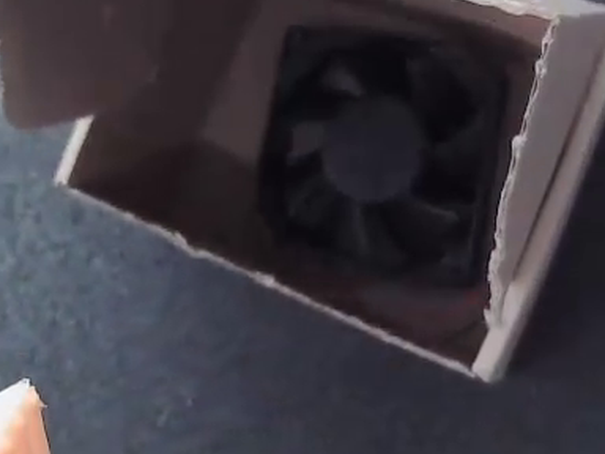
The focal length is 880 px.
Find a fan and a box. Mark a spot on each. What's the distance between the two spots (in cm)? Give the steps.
Fan: pixel (378, 155), depth ≈ 33.9 cm
Box: pixel (150, 8), depth ≈ 30.9 cm
Offset across the image ≈ 10.3 cm
Depth offset = 33.9 - 30.9 = 3.0 cm
Straight-line distance = √(offset across the image² + depth offset²) = √(10.3² + 3.0²) = 10.7 cm
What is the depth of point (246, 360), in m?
0.380
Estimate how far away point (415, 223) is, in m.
0.340
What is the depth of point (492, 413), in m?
0.353
